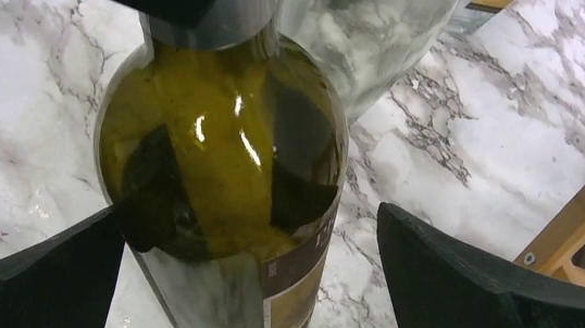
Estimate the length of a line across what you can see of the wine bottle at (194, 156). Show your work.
Real span ~ 6.8 cm
Opposite edges: (104, 188), (341, 106)
Apparent span = sqrt((341 - 104)**2 + (188 - 106)**2) = 251 px
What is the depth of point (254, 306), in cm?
13.2
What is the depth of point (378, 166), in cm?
33.2
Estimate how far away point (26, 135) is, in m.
0.31
